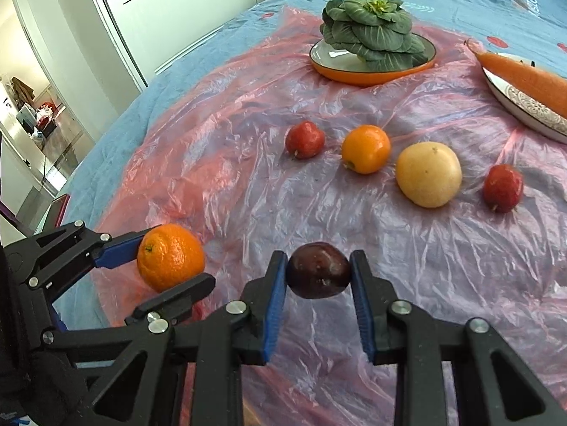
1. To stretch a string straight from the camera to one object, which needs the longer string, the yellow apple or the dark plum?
The yellow apple.
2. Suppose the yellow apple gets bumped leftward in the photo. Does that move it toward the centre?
Yes.
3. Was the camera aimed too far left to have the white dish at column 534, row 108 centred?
Yes.
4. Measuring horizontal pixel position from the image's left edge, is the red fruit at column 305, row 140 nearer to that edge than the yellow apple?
Yes.
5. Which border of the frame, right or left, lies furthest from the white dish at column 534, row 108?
Left.
